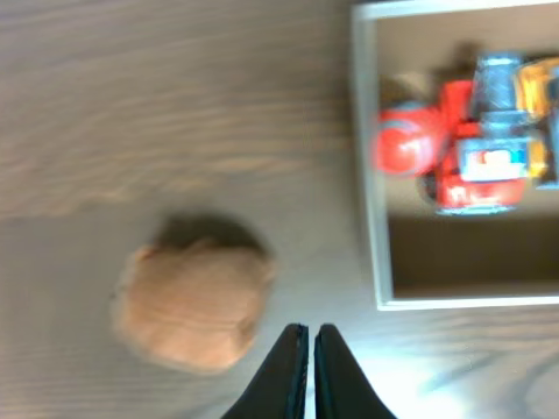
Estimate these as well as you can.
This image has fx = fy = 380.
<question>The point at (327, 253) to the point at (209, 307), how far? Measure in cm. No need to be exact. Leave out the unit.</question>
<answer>11</answer>
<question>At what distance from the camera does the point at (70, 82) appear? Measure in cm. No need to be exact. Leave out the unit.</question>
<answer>37</answer>
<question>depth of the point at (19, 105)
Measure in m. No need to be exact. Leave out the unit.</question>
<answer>0.38</answer>
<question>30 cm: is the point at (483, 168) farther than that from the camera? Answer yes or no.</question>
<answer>No.</answer>
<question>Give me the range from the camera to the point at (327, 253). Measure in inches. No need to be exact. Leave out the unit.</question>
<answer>13</answer>
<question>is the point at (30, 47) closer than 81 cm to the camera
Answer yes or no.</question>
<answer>Yes.</answer>
